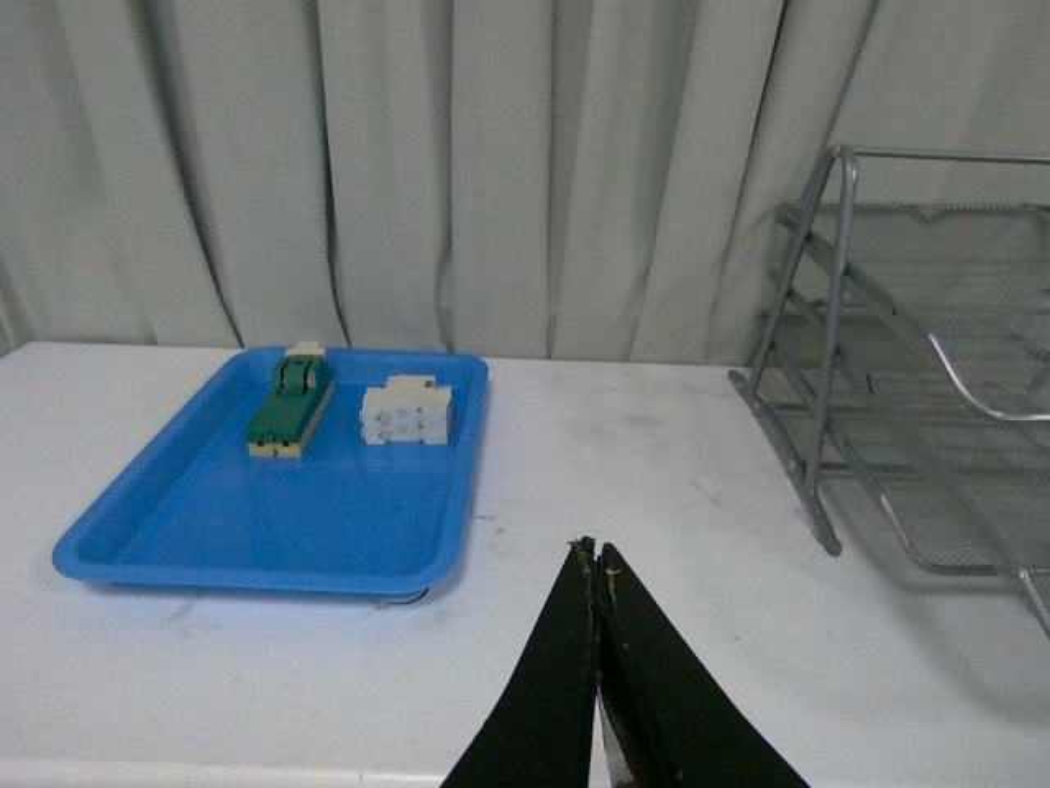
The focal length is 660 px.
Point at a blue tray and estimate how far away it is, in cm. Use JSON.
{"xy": [187, 501], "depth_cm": 50.8}
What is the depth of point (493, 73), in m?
0.547
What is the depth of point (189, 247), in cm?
64.7
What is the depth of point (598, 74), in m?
0.549
